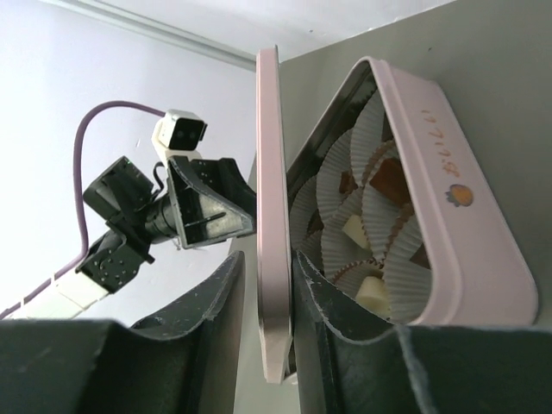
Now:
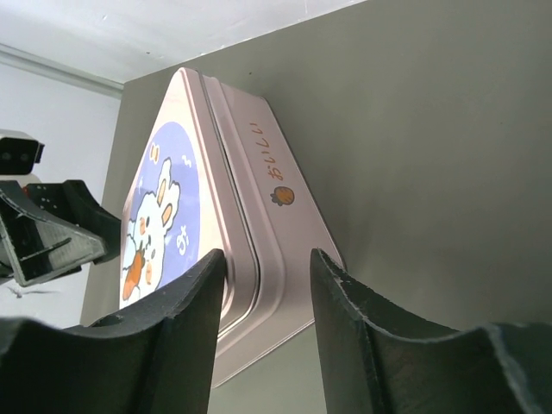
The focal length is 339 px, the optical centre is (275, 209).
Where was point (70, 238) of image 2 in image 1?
[225, 212]
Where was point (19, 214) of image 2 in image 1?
[187, 186]
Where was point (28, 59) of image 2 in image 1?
[205, 43]
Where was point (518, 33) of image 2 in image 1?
out of view
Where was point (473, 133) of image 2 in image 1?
out of view
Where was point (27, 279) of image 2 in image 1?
[188, 242]
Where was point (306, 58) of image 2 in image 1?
[520, 26]
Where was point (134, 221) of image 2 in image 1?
hidden
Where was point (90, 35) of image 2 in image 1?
[259, 17]
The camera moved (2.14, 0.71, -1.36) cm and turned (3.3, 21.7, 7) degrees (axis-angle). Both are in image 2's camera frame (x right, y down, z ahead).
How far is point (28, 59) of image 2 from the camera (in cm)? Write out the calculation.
In image 1: (205, 43)
Lens distortion: small
With the camera's turn undone = (205, 43) rotated by (-3.3, -21.7, -7) degrees = (33, 59)
Shift in x = 33 - 28 = 5 px, too small to triangulate
Depth ≈ 61.4 cm
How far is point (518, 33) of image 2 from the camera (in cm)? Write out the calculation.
In image 1: out of view, so can't triangulate
Depth ≈ 13.2 cm
